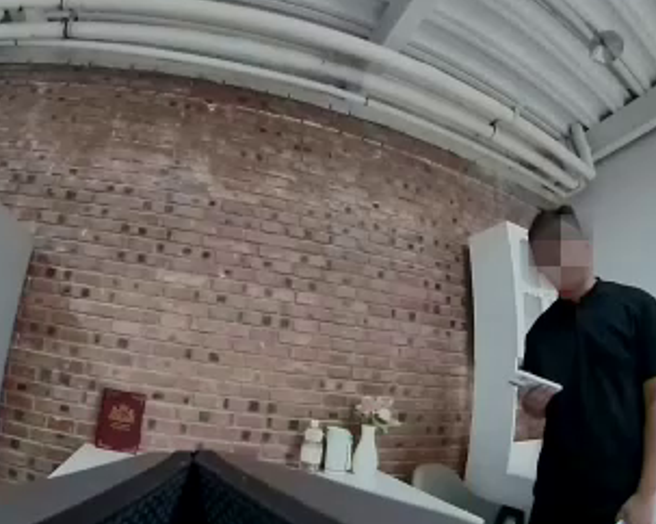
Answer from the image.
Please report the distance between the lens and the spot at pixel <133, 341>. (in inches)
40.5 in
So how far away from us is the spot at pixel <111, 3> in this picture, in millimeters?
967 mm
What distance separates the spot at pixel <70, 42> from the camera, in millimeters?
1050 mm
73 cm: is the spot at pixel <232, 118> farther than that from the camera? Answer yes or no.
yes
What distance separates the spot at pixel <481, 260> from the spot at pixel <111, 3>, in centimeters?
206.9 cm
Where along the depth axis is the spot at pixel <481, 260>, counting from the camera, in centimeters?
175.4 cm
